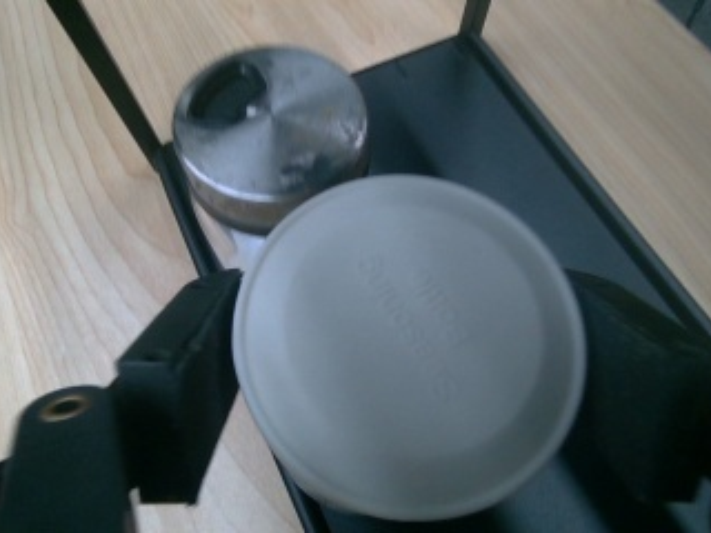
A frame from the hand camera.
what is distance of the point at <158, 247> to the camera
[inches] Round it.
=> 10
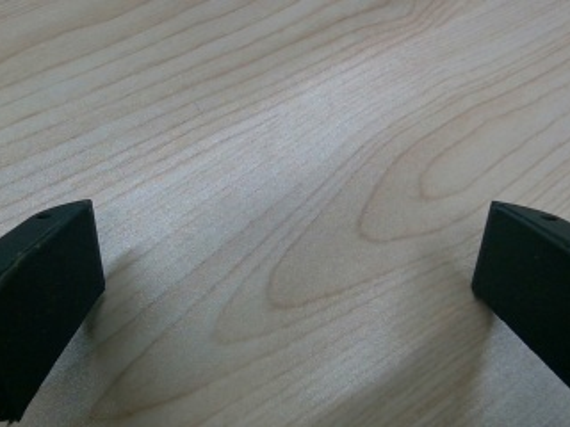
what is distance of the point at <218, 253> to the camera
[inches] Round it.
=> 3
